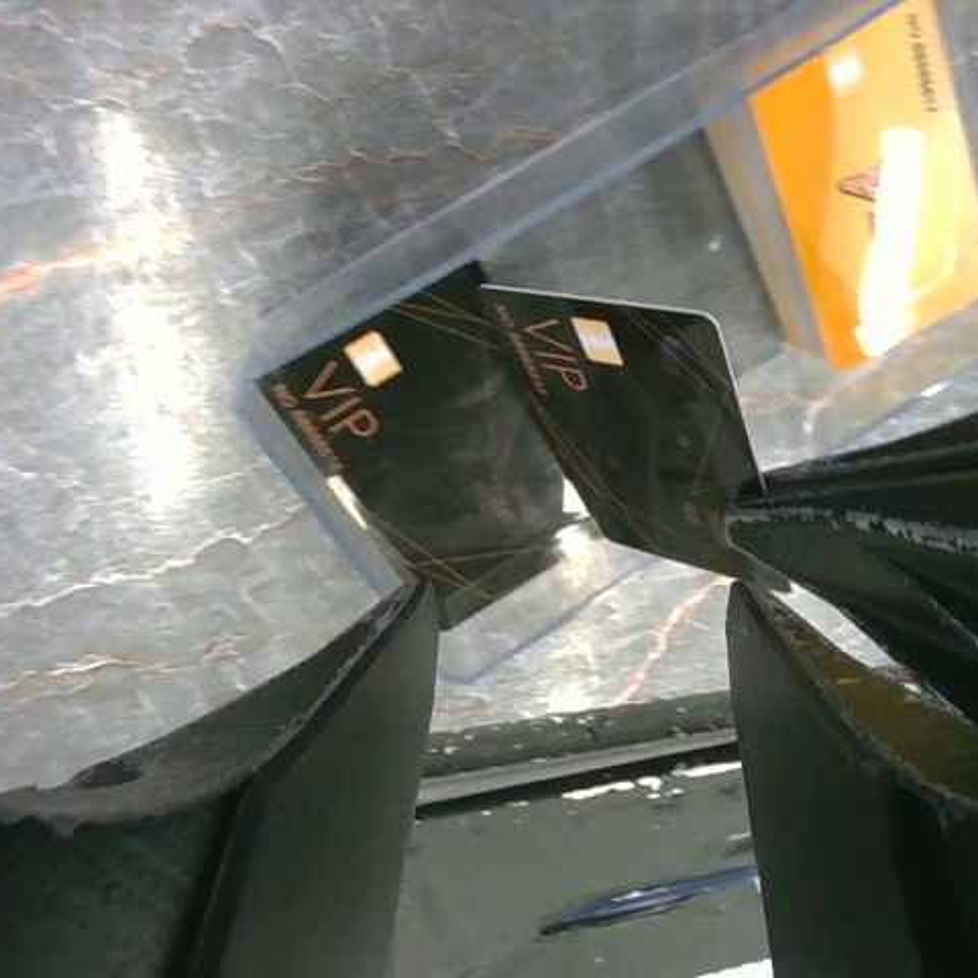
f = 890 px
[request] If the yellow card seen at [862, 141] must end up exactly halfway across the photo, which way does it travel, right or left? Return JSON.
[reply] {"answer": "left"}
[request] A vertical line starts at the photo's centre and slides sideways. To cross the yellow card seen at [862, 141] before reaching a side edge, which way should it slide, left or right? Return JSON.
[reply] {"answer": "right"}
